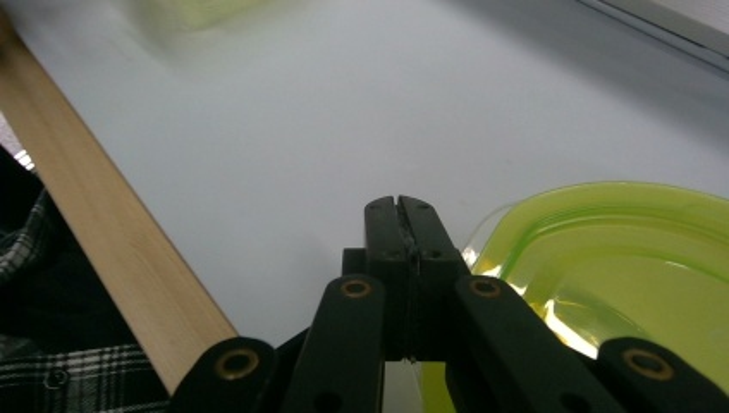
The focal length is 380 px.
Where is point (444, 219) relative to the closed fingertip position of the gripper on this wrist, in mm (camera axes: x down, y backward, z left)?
(0, -57, -28)

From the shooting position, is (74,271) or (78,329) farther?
(74,271)

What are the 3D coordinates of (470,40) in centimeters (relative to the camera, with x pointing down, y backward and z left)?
(-9.2, -20.8, -6.0)

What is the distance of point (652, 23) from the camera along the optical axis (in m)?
0.19

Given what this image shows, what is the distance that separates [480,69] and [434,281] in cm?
15.7

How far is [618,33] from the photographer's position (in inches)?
7.72

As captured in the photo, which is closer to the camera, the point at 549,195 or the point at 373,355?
the point at 373,355

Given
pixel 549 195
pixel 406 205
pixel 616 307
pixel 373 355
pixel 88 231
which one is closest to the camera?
pixel 373 355

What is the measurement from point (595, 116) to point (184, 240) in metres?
0.21

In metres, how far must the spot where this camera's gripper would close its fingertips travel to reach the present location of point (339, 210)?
0.07

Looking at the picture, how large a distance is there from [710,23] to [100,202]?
0.33m

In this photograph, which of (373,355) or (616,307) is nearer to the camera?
(373,355)

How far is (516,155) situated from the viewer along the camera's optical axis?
177 mm

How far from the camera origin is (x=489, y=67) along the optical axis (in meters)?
0.20

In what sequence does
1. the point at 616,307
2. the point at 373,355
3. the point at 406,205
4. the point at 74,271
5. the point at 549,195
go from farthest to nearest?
the point at 74,271 > the point at 549,195 > the point at 616,307 > the point at 406,205 > the point at 373,355

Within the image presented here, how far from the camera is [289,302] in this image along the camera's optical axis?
0.535 feet

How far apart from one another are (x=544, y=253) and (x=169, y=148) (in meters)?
0.20

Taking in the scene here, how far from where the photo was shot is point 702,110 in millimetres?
173

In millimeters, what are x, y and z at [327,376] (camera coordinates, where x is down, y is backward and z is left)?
(23, -51, 5)

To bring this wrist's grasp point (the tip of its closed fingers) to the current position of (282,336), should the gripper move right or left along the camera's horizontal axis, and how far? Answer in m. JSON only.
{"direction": "left", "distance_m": 0.043}

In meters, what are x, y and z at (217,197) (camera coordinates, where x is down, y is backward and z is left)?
(-0.005, -0.190, 0.074)

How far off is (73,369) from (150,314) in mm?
80

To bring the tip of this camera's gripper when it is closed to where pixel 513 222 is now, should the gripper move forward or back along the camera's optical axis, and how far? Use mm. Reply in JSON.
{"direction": "forward", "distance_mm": 47}

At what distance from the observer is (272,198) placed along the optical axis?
18.6 cm

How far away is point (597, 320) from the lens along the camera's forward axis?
13.3cm

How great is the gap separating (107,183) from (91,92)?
6.2cm

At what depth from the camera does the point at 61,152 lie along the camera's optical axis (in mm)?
227
